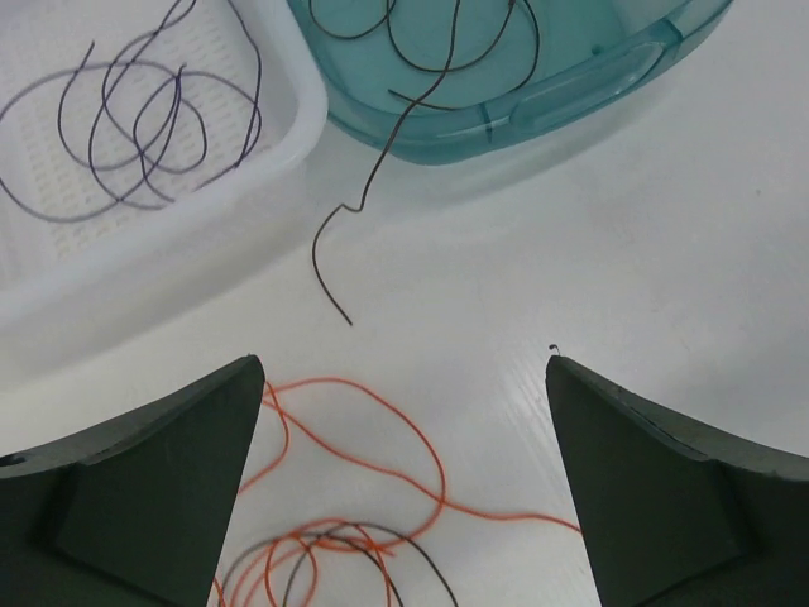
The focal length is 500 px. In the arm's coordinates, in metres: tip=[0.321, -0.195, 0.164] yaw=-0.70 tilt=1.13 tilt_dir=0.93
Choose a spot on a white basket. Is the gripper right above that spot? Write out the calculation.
White basket: at (85, 285)
Where the gripper would land: (440, 401)
Error right in the image ≈ -0.158 m
Error up in the image ≈ 0.048 m
Image right, in the arm's axes = (cos(yaw), sin(yaw)) = (cos(-0.70), sin(-0.70)) = (0.765, -0.644)
Image up, in the arm's axes = (-sin(yaw), cos(yaw)) = (0.644, 0.765)
Move = error right * image right + error up * image up = -0.158 * (0.765, -0.644) + 0.048 * (0.644, 0.765) = (-0.090, 0.138) m
New position = tip + move = (0.321, -0.195) + (-0.090, 0.138) = (0.231, -0.057) m
Distance to move = sqrt((-0.090)^2 + 0.138^2) = 0.165 m
Lined up (within 0.02 m)? 0.165 >= 0.02, so no
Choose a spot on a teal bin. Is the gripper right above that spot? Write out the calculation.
Teal bin: at (537, 63)
Where the gripper would land: (440, 401)
Error right in the image ≈ 0.070 m
Error up in the image ≈ 0.224 m
Image right, in the arm's axes = (cos(yaw), sin(yaw)) = (cos(-0.70), sin(-0.70)) = (0.765, -0.644)
Image up, in the arm's axes = (-sin(yaw), cos(yaw)) = (0.644, 0.765)
Move = error right * image right + error up * image up = 0.070 * (0.765, -0.644) + 0.224 * (0.644, 0.765) = (0.198, 0.126) m
New position = tip + move = (0.321, -0.195) + (0.198, 0.126) = (0.519, -0.069) m
Distance to move = sqrt(0.198^2 + 0.126^2) = 0.235 m
Lined up (within 0.02 m)? 0.235 >= 0.02, so no
